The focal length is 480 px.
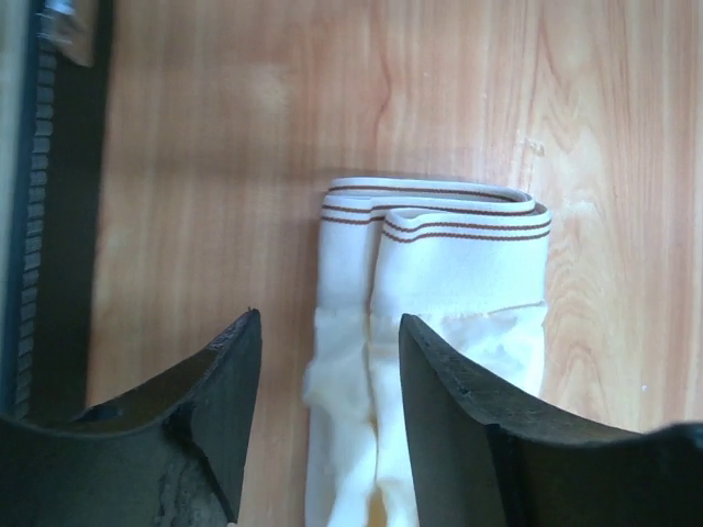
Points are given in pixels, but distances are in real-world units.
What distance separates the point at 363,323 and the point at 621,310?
0.361 ft

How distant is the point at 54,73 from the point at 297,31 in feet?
0.287

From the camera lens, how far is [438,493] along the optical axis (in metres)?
0.091

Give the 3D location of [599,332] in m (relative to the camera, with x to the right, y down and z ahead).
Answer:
(0.099, 0.028, 0.193)

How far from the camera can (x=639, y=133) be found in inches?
7.66

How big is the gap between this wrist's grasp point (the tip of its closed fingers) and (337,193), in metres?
0.043

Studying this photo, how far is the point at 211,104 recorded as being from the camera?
178 mm

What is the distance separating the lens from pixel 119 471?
0.153ft

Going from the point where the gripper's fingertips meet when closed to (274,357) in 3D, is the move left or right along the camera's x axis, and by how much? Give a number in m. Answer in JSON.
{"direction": "left", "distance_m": 0.023}

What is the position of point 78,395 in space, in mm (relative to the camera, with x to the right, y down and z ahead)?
(-99, 48, 166)

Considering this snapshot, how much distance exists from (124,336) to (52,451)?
148 millimetres

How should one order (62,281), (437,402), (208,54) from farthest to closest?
(208,54), (62,281), (437,402)

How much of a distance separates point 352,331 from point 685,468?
0.128 m

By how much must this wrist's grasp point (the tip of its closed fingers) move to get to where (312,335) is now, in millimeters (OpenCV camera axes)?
(-8, 9, 32)

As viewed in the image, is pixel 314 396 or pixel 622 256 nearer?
pixel 314 396

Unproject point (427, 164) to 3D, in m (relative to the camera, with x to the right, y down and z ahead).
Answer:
(0.029, -0.039, 0.186)

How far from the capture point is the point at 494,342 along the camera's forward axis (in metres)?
0.155

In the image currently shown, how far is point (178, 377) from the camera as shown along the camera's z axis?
0.300ft

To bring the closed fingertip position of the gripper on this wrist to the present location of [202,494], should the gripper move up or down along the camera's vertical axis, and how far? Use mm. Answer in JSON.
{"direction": "down", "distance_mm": 18}

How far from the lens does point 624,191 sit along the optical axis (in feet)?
0.636

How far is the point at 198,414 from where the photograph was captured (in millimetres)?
74

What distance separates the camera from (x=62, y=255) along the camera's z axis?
14.6 cm

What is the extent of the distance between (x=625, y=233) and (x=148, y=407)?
0.189 meters

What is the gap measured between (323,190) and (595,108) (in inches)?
4.50

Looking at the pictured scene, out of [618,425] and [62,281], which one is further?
[618,425]

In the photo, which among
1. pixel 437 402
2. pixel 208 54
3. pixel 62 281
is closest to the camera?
pixel 437 402

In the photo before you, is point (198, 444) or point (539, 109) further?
point (539, 109)
